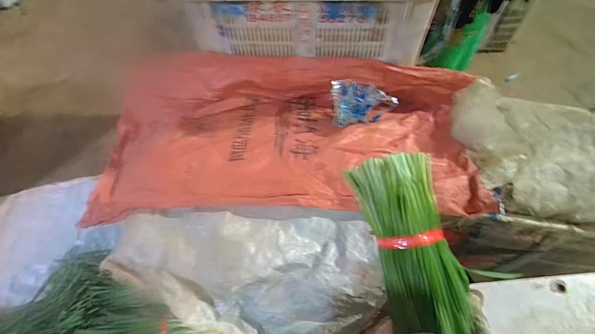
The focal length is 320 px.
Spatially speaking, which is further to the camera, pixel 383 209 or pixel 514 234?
pixel 514 234

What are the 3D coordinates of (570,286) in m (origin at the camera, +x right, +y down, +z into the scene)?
(0.590, 0.257, 0.695)

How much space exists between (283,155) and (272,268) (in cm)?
25.0

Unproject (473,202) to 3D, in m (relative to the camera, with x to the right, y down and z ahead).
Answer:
(0.375, 0.077, 0.688)

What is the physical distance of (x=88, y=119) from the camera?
159.4cm

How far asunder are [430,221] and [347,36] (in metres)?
0.588

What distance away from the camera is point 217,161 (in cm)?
75.4

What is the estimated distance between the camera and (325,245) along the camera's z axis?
68.9cm

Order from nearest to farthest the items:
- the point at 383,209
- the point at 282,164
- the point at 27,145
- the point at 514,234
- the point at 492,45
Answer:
the point at 383,209 → the point at 282,164 → the point at 514,234 → the point at 27,145 → the point at 492,45

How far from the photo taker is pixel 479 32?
1.017 m

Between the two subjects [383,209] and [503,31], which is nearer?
[383,209]

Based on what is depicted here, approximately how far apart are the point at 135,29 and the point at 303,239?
1854 mm

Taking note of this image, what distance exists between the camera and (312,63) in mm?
858

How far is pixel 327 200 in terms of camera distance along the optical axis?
0.715m

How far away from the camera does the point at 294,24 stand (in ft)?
2.593

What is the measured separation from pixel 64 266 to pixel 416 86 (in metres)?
1.187

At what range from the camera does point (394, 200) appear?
0.370 meters

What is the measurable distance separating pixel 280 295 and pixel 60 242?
87.7 centimetres

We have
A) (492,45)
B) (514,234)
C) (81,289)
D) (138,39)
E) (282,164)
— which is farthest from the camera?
(138,39)

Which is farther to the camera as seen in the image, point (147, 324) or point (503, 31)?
point (503, 31)

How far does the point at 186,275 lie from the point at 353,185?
414mm

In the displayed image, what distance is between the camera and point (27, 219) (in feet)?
3.730

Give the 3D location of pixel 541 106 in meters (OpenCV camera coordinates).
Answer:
(0.681, -0.168, 0.900)
